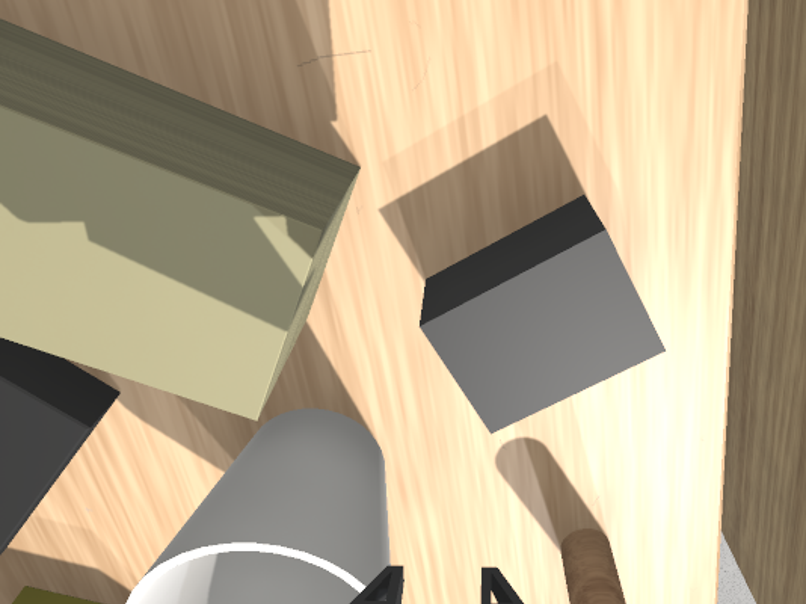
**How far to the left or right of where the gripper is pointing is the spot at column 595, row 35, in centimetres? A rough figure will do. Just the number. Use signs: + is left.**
-4

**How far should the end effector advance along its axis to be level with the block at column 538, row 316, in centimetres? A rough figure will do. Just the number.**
8

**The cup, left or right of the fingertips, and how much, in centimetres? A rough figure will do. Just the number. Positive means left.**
+8

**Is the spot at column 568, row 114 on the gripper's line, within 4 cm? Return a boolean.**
False

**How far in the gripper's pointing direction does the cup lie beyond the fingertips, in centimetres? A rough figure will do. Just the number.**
8

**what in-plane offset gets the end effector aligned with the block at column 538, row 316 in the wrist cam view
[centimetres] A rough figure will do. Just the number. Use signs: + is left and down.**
(-3, -3)

